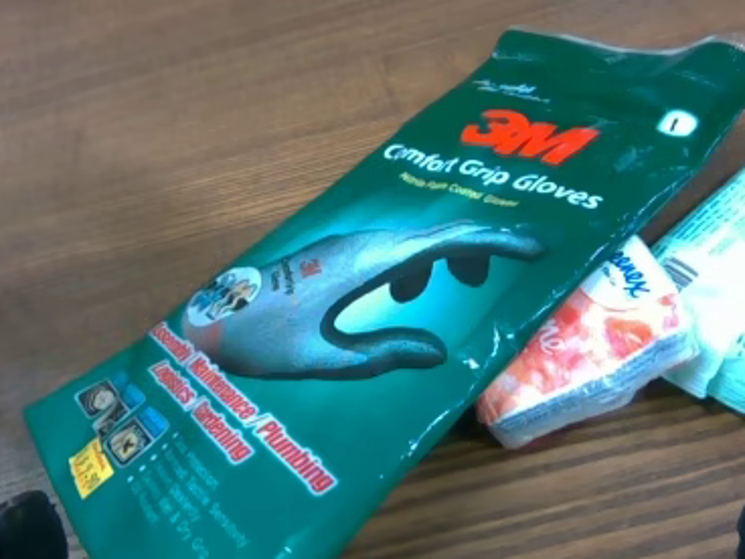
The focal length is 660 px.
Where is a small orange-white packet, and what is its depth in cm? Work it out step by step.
Location: (616, 335)
Opposite edges: (500, 442), (675, 285)
Size in the image = sqrt((675 - 500)**2 + (442 - 285)**2) = 235 px
Actual size ~ 7.3 cm
Depth = focal length * actual size / size in the image = 660 * 7.3 / 235 = 20.5 cm
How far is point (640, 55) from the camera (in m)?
0.285
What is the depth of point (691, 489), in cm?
20.8
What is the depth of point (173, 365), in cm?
22.9
